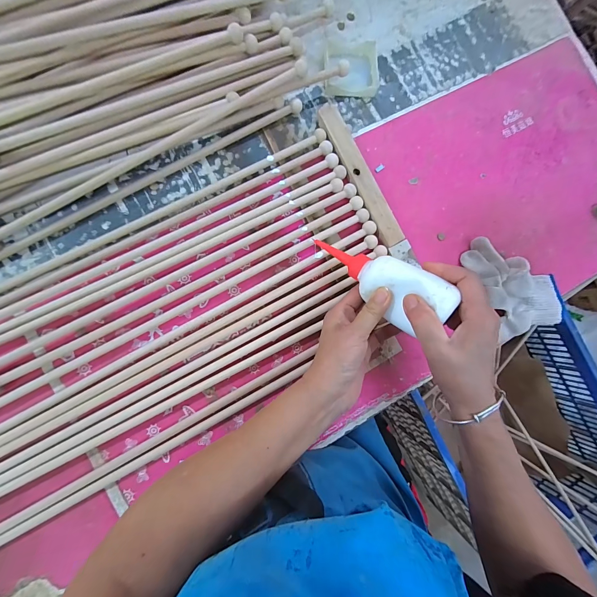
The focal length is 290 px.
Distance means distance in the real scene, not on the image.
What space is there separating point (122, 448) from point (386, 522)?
304 millimetres

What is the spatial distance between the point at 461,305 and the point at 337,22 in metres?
0.45

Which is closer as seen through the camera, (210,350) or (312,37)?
(210,350)

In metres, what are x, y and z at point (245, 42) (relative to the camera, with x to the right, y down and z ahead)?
(-0.066, -0.319, 0.358)

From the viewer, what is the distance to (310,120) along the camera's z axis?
0.41m

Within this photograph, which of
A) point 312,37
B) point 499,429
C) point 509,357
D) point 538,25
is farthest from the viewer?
point 509,357

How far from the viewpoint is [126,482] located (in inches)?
13.39

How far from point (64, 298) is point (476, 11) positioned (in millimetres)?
732

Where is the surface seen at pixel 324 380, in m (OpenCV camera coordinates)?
(0.024, 0.077, 0.271)

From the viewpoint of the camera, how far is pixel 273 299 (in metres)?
0.38

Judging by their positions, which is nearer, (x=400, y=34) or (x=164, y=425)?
(x=164, y=425)

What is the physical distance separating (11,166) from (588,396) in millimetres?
1236

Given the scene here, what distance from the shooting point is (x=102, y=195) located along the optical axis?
1.196 feet

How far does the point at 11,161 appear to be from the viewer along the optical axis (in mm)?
321

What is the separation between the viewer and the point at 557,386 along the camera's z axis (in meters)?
0.82

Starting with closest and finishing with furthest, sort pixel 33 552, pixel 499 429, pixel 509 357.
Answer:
pixel 499 429 → pixel 33 552 → pixel 509 357

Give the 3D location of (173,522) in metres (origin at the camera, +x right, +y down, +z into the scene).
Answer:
(-0.098, 0.175, 0.225)

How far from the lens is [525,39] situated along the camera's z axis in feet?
1.51

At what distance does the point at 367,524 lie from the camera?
0.20m

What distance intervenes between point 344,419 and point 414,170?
0.37 m

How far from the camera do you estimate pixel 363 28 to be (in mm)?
427

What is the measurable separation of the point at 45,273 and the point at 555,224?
0.72 m
